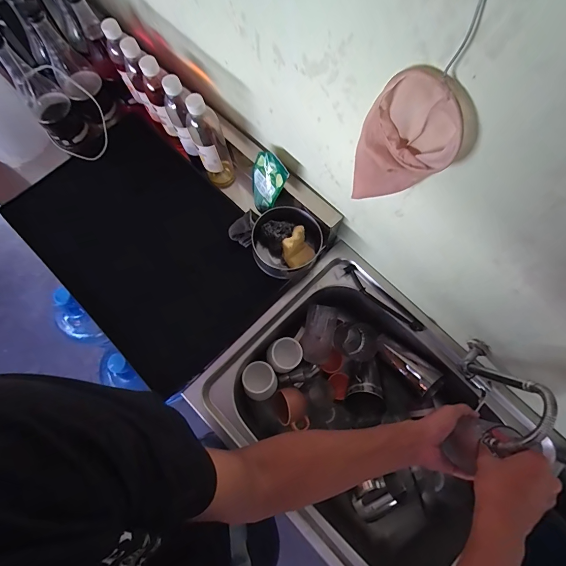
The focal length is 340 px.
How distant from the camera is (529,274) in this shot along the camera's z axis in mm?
430

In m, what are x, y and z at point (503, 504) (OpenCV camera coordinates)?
(0.248, 0.250, 0.382)

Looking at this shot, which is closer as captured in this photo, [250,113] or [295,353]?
[250,113]

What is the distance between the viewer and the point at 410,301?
29.31 inches

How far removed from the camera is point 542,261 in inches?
15.86

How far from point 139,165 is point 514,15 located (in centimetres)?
74.7

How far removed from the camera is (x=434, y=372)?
0.735m

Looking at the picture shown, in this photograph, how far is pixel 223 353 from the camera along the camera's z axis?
70.7 centimetres

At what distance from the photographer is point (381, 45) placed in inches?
14.00

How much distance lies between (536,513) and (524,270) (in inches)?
11.26

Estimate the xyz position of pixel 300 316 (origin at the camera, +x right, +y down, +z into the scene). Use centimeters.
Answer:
(4.0, 7.8, 79.8)

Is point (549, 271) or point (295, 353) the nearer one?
point (549, 271)

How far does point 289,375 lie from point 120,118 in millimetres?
751

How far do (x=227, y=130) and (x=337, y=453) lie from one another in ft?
2.194

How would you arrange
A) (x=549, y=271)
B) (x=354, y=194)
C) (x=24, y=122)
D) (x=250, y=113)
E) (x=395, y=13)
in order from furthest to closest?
(x=24, y=122), (x=250, y=113), (x=354, y=194), (x=549, y=271), (x=395, y=13)

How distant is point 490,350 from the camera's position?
636mm

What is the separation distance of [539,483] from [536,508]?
27mm

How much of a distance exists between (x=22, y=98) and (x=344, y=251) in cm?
75.5

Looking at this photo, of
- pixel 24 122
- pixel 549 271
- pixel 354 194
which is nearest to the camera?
pixel 549 271

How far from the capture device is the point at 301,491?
1.334ft

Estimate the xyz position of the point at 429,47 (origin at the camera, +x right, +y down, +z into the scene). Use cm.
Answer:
(13.7, -22.0, 31.7)

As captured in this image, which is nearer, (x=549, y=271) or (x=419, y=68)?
(x=419, y=68)

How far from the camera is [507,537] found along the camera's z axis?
14.06 inches
